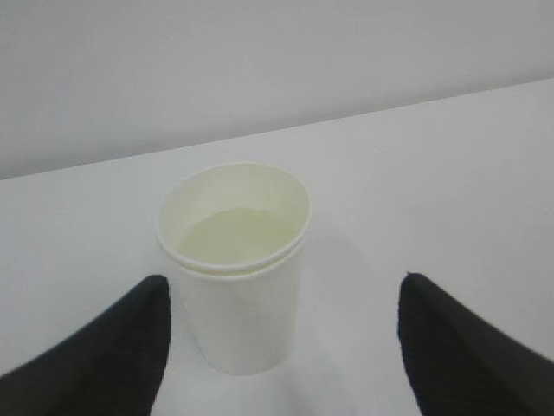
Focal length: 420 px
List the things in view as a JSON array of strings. ["white cup", "pale flat surface", "plain light grey background", "two dark gripper fingers"]
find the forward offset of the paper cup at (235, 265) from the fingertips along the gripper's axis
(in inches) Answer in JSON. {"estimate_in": 1.5}
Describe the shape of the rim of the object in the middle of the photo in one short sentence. The rim is round.
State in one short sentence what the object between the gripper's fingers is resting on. The white cup is resting on a pale, flat surface.
